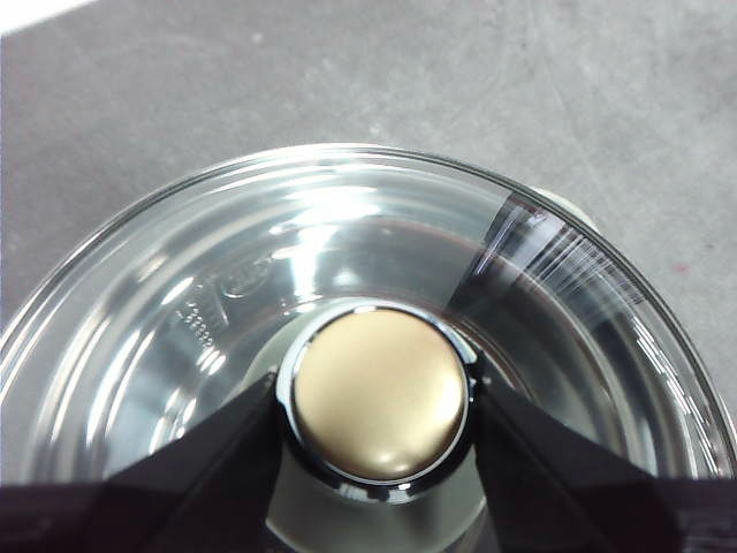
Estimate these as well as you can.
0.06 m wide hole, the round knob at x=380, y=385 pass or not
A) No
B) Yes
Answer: B) Yes
